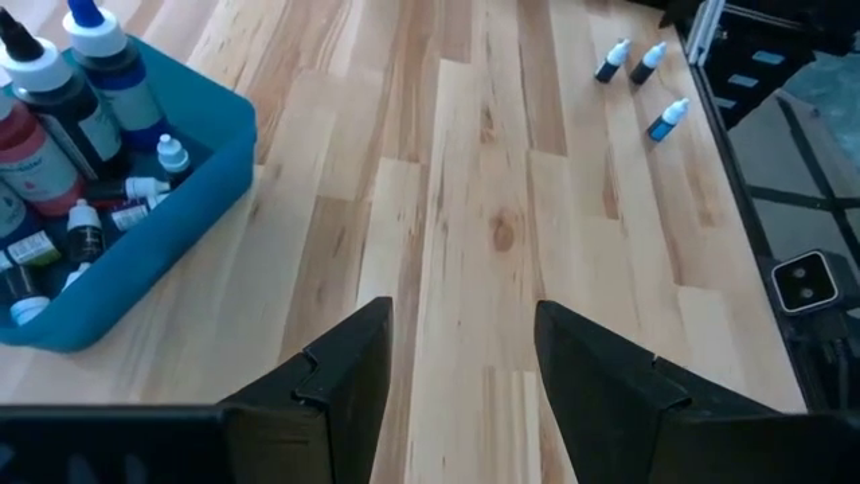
**What is the separation between the fingertips and the bottle located at (105,53)?**
roughly 29.3cm

